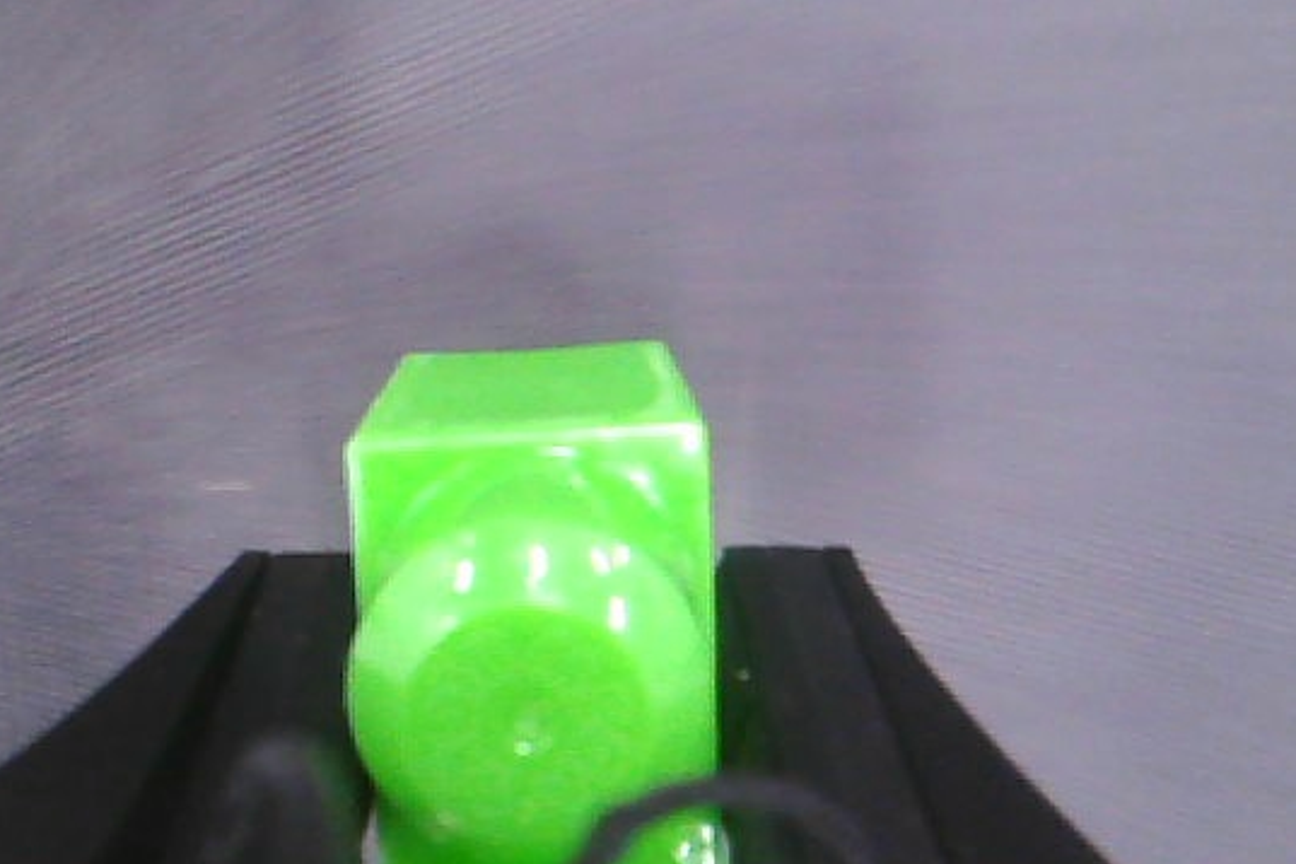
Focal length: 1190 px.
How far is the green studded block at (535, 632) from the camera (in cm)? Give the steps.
True size ≈ 2.8 cm
Endpoints: (354, 638), (716, 628)
Size in pixels = √((716 − 354)² + (638 − 628)²) = 362 px
Depth = focal length × true size ÷ size in pixels = 1190 × 2.8 ÷ 362 = 9.2 cm
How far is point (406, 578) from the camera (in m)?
0.09
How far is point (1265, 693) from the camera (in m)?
0.18
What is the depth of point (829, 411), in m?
0.17
